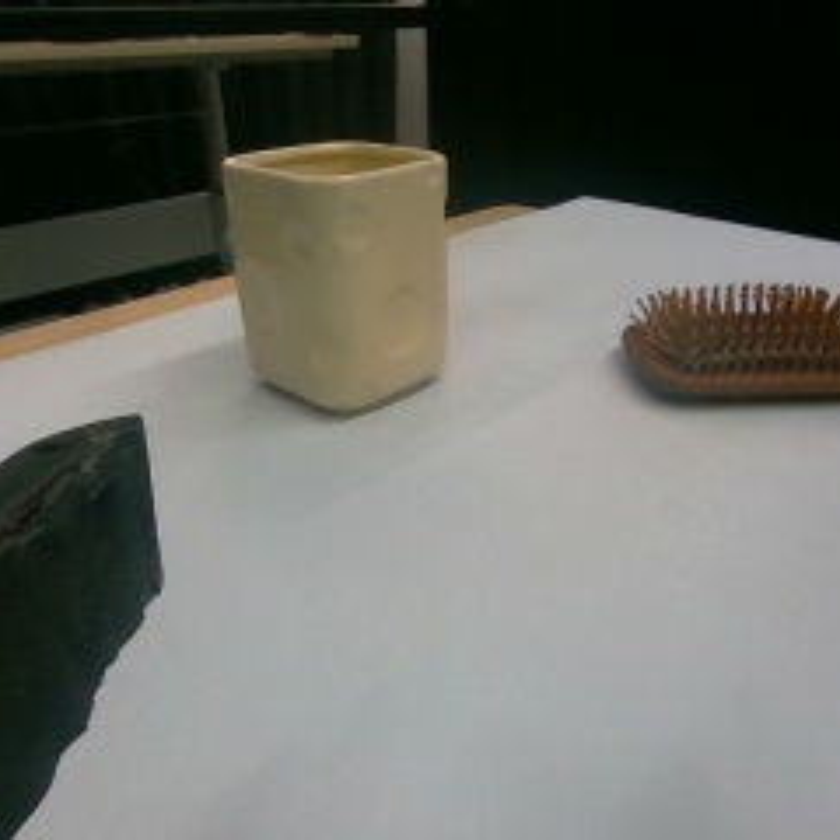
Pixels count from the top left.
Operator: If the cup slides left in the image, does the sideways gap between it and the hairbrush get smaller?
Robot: no
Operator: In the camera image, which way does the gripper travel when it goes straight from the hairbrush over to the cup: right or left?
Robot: left
